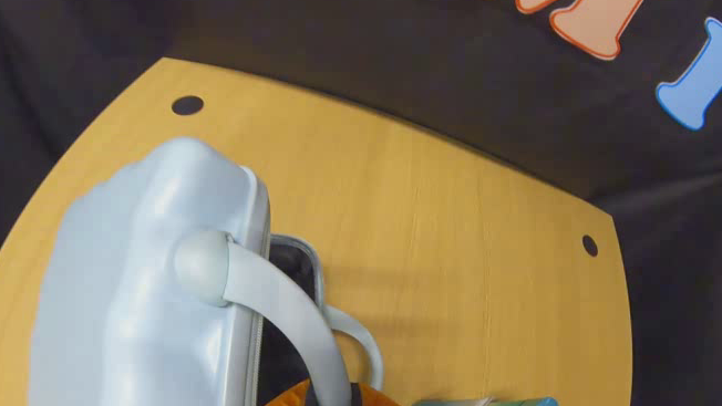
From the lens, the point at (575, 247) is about 0.653 m away.
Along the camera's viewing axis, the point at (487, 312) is 0.487 m out.
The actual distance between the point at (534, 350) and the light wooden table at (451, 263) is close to 0.218 m.
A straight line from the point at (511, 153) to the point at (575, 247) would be 0.264 m long.
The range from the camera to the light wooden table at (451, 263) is 0.519 m.
